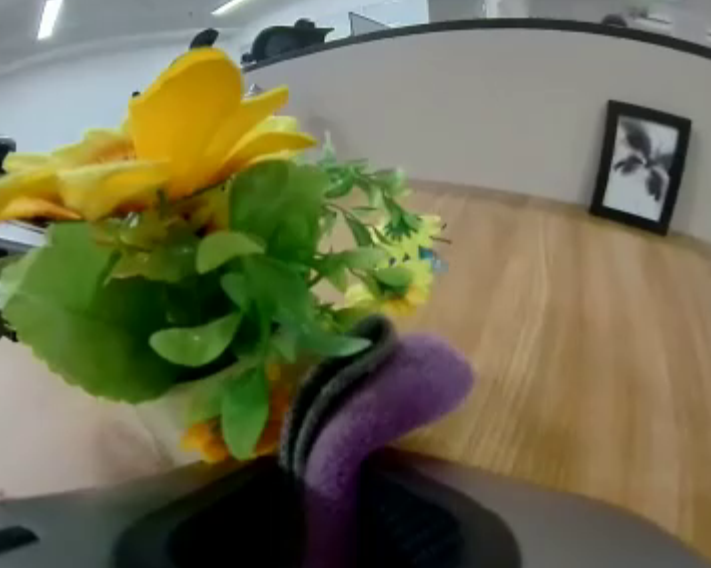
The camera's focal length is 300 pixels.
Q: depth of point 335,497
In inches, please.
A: roughly 3.3 in
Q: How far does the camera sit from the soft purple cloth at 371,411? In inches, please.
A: roughly 3.4 in
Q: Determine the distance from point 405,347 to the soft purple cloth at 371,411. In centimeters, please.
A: roughly 2.4 cm
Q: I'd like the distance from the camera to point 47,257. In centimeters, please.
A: roughly 6.5 cm
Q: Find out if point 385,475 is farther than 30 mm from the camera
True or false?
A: true
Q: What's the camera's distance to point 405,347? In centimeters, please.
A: roughly 9.9 cm
